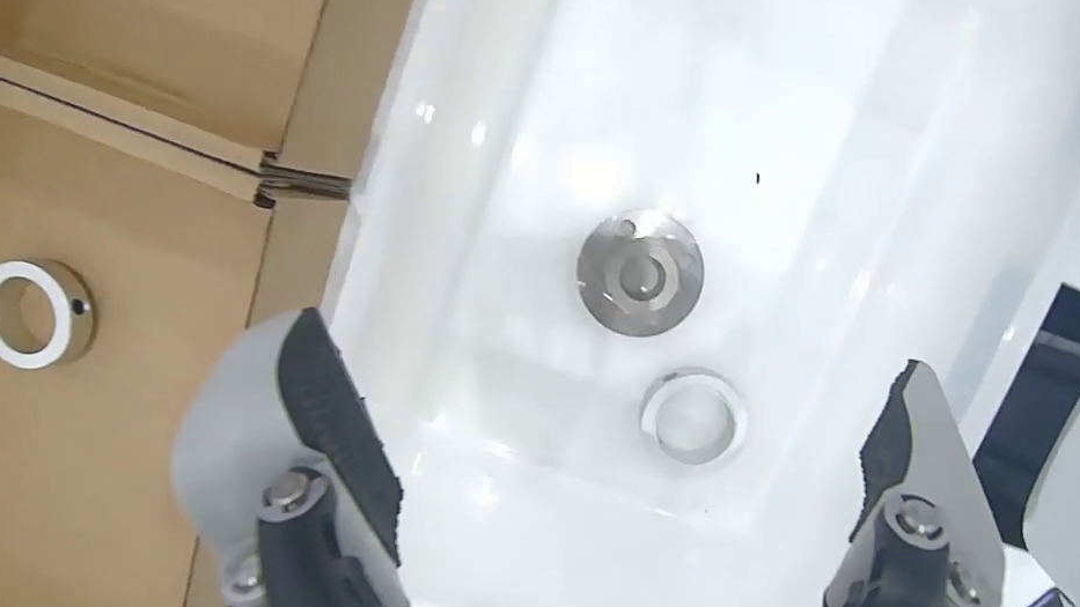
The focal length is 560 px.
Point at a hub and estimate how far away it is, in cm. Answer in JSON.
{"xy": [639, 274], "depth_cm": 22.9}
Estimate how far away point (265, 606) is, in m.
0.07
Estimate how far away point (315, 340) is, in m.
0.10
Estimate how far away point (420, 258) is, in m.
0.25
